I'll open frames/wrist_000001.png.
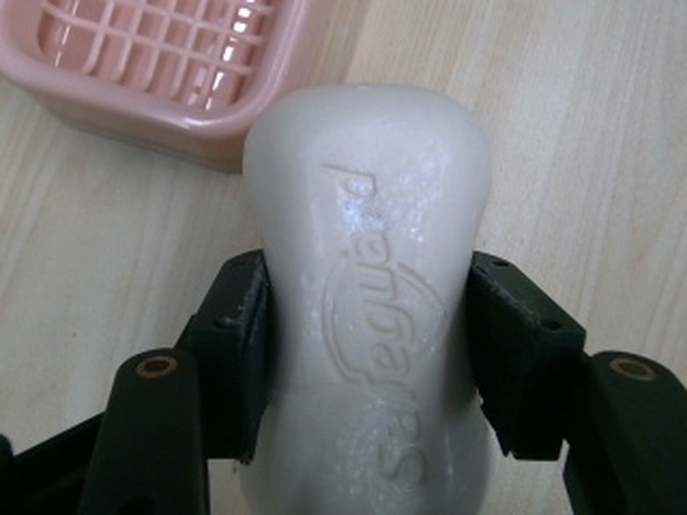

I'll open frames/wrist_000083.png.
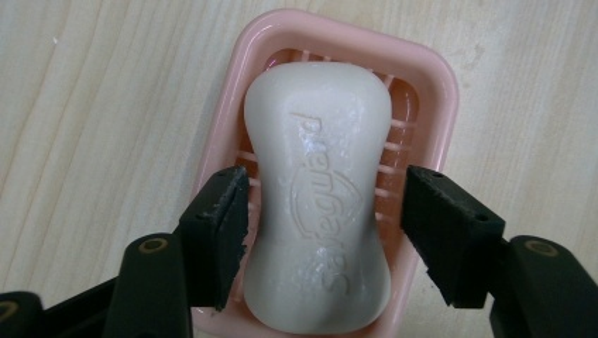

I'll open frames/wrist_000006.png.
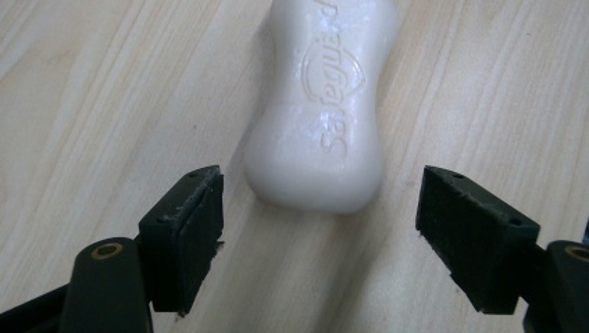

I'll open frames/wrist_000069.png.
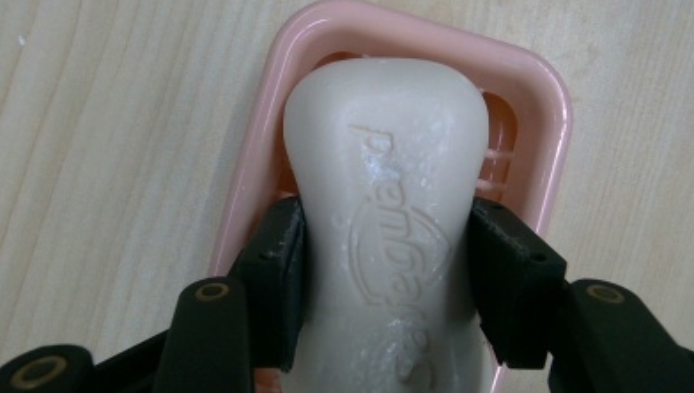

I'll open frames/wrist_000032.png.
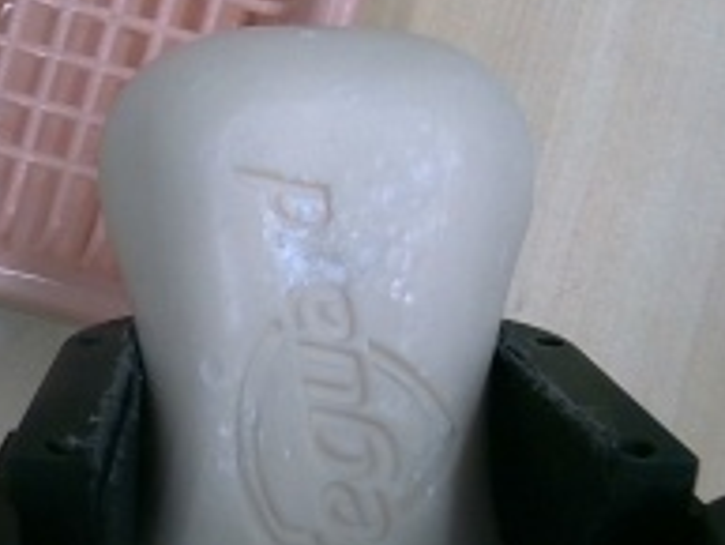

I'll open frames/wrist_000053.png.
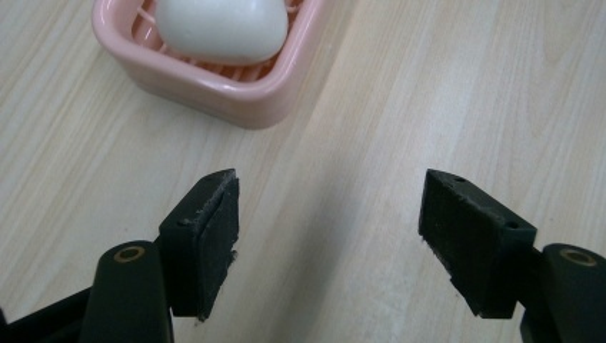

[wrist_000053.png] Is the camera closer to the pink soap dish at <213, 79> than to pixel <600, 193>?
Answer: Yes
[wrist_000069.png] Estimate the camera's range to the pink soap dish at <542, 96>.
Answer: It's about 105 millimetres away.
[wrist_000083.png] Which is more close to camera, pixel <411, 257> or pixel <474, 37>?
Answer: Pixel <411, 257> sits closer.
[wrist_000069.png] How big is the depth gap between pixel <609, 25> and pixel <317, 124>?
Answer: About 54 millimetres.
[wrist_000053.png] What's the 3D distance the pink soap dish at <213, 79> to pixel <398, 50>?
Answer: It's about 100 millimetres.
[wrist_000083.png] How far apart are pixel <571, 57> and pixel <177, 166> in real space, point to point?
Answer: The distance is about 193 millimetres.
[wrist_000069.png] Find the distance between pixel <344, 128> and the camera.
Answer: It's 81 millimetres away.
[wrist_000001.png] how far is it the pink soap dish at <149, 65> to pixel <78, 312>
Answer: About 81 millimetres apart.
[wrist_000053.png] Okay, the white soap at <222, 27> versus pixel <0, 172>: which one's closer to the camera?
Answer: The white soap at <222, 27> is closer to the camera.
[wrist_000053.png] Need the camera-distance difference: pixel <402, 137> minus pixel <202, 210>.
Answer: 86 millimetres behind.
